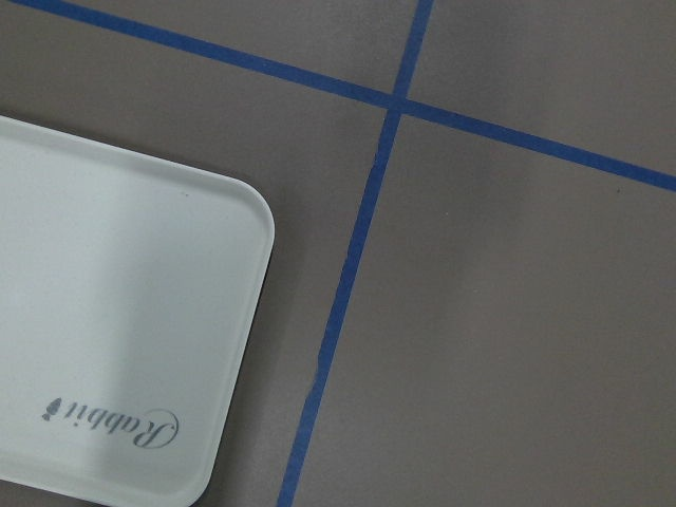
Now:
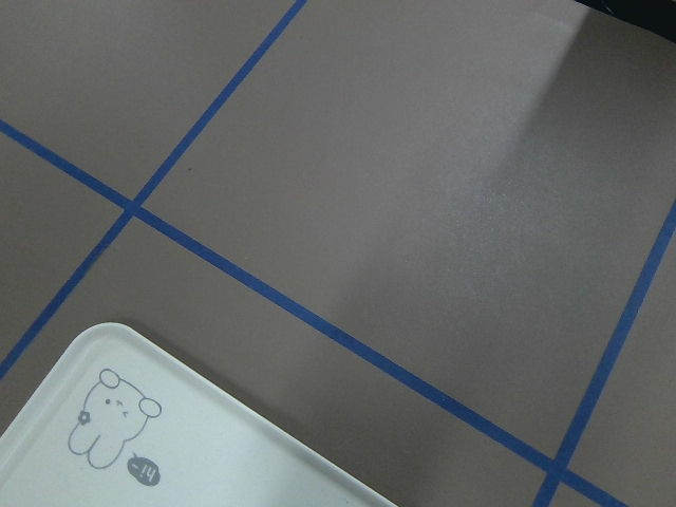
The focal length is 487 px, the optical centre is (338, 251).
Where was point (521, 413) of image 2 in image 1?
[349, 55]
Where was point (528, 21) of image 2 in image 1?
out of view
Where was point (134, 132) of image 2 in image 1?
out of view
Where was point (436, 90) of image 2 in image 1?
out of view
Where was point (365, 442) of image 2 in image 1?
[190, 131]
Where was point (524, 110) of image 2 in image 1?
out of view
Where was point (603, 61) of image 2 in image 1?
out of view
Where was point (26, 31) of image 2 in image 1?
out of view
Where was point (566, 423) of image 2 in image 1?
[398, 52]
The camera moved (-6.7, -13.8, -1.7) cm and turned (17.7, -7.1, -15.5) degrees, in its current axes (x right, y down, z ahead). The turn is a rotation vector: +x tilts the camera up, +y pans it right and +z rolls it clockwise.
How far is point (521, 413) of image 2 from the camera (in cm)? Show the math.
Match in image 1: (349, 55)
Lens distortion: small
With the camera's turn undone = (349, 55) rotated by (-17.7, 7.1, 15.5) degrees = (437, 229)
Disparity in y = 229 - 413 = -184 px
Pixels from centre = 229 - 251 = -22 px
Depth = (focal length × move down - pixels from centre × move ahead) / disparity = (487 × (-13.8) - (-22) × (-1.7)) / (-184) = (-6720.6 - 37.4) / (-184) = -6758 / (-184) = 36.7 cm
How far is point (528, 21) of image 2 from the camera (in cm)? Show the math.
Match in image 1: out of view, so can't triangulate
Depth ≈ 47.9 cm
